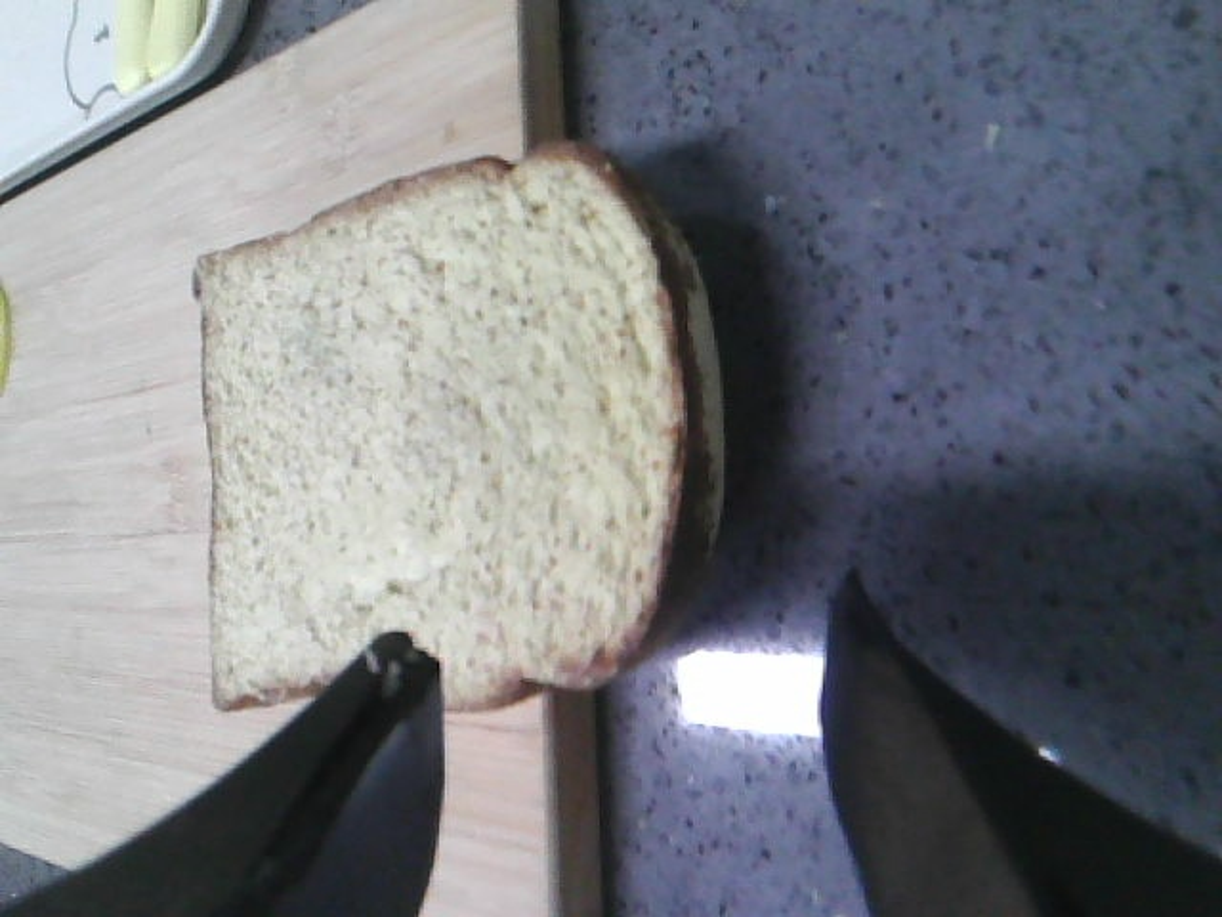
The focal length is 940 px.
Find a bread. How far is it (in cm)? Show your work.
Pixel: (464, 390)
Edge pixels: (449, 166), (474, 706)
Size in pixels = √((474 - 449)² + (706 - 166)²) = 541 px
Real size ≈ 11.3 cm
Distance from the camera = focal length · real size / size in pixels = 940 · 11.3 / 541 = 19.6 cm
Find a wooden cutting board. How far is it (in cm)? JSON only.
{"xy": [409, 86], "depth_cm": 23.6}
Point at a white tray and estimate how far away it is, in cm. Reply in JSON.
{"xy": [62, 104], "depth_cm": 36.7}
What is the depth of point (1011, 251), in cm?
16.5
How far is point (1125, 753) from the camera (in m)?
0.150
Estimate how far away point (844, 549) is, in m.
0.179
